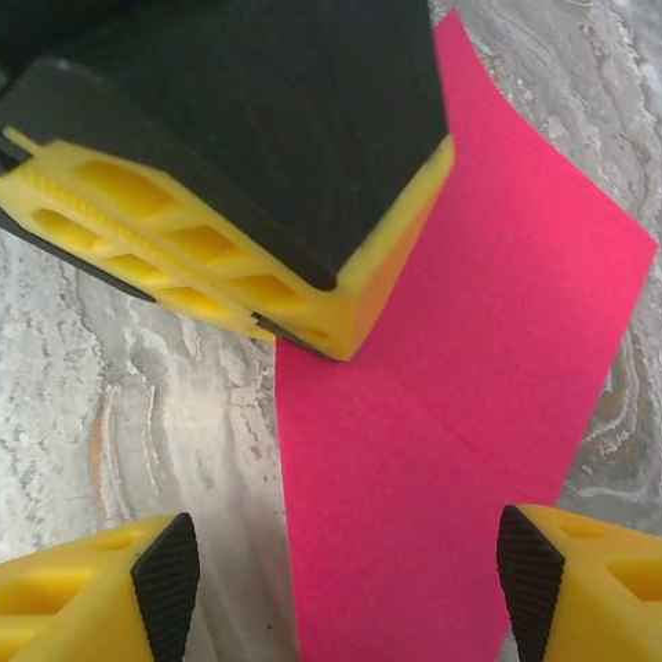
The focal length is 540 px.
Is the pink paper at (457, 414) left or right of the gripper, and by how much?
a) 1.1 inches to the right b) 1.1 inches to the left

a

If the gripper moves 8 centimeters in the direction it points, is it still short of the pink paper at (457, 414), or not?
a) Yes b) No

b

